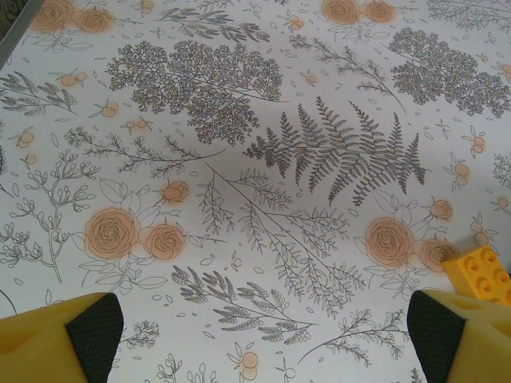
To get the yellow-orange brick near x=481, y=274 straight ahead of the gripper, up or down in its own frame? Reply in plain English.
Shift down.
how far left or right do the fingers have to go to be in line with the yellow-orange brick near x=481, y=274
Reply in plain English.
About 16.2 centimeters to the right.
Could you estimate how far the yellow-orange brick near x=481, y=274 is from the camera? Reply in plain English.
I'd say 22.6 centimeters.
